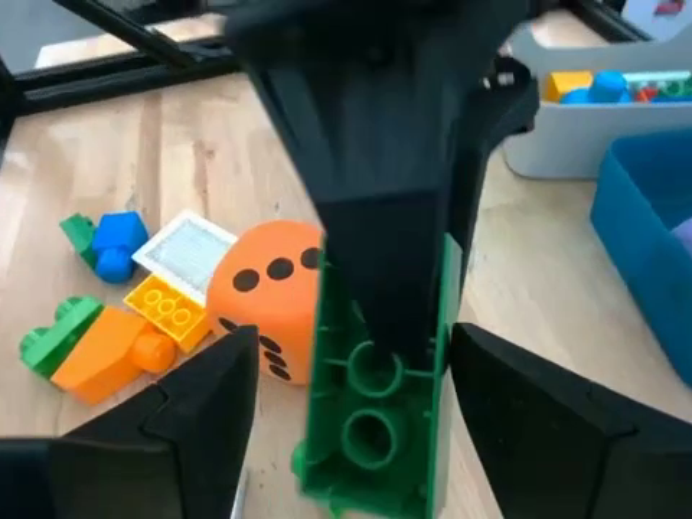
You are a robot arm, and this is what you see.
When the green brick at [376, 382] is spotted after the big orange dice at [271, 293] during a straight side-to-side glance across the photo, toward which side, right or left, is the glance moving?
Right

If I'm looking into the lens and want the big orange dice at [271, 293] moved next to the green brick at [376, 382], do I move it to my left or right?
Left

